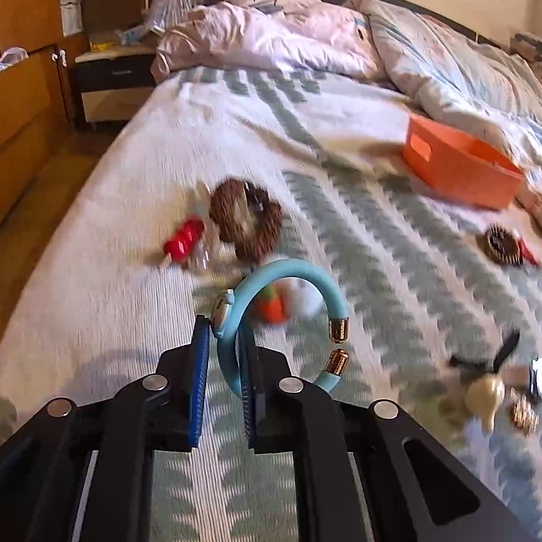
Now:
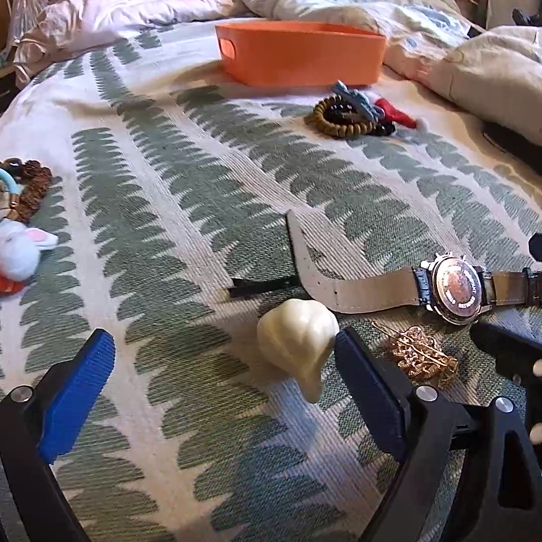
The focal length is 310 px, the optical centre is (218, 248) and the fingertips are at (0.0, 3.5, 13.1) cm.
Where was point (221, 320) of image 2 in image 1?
[442, 378]
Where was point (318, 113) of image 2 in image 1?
[487, 239]
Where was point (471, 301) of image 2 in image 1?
out of view
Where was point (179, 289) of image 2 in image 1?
[418, 353]
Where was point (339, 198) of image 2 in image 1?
[499, 312]
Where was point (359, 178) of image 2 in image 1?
[509, 300]
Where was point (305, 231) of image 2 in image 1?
[484, 329]
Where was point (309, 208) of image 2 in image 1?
[485, 314]
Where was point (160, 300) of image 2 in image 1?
[407, 358]
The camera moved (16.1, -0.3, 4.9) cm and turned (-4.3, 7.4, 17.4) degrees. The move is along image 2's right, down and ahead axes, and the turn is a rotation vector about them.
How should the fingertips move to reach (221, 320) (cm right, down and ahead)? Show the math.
Match in image 1: (442, 378)
Lens distortion: too large to triangulate
Depth by eye ≈ 14.7 cm
Right of the camera = (x - centre x) × depth / focal length = (221 - 218) × 14.7 / 310 = 0.1 cm
Down from the camera = (y - centre y) × depth / focal length = (320 - 248) × 14.7 / 310 = 3.4 cm
From the fingertips = (right, down, depth) - fingertips = (0.1, 3.4, 14.7) - (0.0, 3.5, 13.1) = (0.1, -0.1, 1.6) cm
Would closing now pinch that exact spot? no
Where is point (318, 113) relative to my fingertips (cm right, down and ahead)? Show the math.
Match in image 1: (487, 239)
Lens distortion: too large to triangulate
Depth by eye ≈ 22.4 cm
Right of the camera ≈ 8.0 cm
Down from the camera ≈ -10.9 cm
From the fingertips = (right, down, depth) - fingertips = (8.0, -10.9, 22.4) - (0.0, 3.5, 13.1) = (8.0, -14.4, 9.3) cm
Would closing now pinch that exact spot? no
